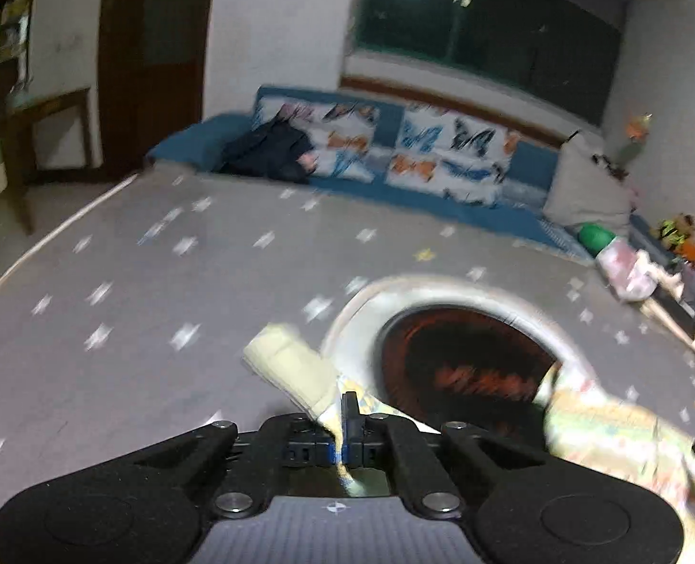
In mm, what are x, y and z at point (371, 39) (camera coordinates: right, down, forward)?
(187, -1783, 2160)

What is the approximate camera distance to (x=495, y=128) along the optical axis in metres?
1.625

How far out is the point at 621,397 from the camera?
0.311 meters

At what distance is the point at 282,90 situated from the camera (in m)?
1.687

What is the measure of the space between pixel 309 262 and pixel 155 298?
0.597 feet

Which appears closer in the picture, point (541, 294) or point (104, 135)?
point (541, 294)

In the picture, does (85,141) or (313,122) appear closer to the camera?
(313,122)

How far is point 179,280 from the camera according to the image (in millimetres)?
356

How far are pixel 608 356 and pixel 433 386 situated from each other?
279mm

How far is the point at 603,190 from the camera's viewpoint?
163.1cm

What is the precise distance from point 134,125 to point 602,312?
265.1 centimetres

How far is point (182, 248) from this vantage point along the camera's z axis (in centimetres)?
40.5

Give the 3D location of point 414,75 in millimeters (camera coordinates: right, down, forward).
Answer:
(459, -1425, 2115)

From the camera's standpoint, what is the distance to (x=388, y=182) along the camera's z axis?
5.530 feet

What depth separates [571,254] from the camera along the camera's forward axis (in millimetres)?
1435

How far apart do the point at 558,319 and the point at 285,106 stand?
1677 mm

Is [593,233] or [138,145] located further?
[138,145]

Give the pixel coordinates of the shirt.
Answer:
[599,432]
